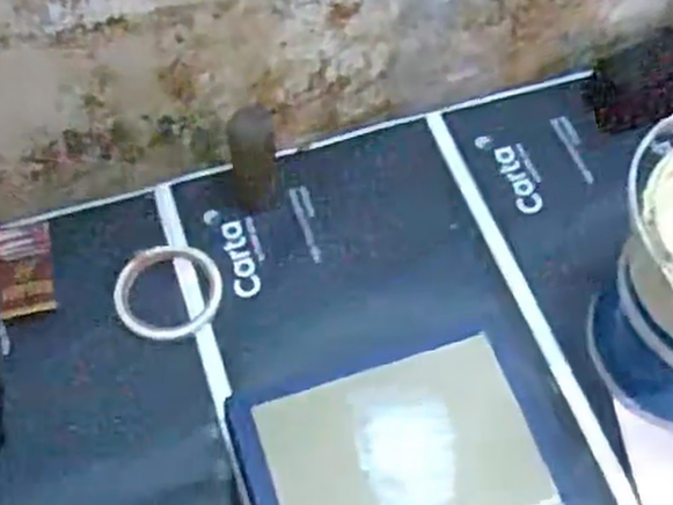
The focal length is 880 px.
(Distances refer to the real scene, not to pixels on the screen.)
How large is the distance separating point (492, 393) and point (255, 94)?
389 millimetres

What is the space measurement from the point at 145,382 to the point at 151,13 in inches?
12.59

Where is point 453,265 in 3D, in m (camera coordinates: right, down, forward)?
(0.113, 0.013, 0.849)

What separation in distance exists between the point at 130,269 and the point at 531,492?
0.425 m

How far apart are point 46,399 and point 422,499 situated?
1.171 ft

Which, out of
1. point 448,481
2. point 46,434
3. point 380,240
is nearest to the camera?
point 448,481

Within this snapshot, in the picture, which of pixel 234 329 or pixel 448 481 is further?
pixel 234 329

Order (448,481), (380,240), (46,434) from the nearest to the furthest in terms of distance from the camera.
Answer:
(448,481) < (46,434) < (380,240)

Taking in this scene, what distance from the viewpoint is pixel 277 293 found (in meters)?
0.830

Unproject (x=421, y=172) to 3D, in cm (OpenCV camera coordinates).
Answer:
(8.7, -8.3, 90.7)

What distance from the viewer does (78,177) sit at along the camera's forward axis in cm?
87.5

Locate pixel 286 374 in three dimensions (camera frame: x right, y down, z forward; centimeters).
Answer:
(-4.4, 10.8, 78.0)

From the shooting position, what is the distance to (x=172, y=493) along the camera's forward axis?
73.1 centimetres

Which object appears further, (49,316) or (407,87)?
(407,87)

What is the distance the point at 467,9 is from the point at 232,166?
28.1 cm

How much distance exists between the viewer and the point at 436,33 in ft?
2.834

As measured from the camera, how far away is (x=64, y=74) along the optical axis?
30.54 inches

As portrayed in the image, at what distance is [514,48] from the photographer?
0.925 meters

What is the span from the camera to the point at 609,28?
96.7cm

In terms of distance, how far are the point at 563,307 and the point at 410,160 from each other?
22.5cm

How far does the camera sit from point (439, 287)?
2.752 ft

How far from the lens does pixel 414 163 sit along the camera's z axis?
0.913m
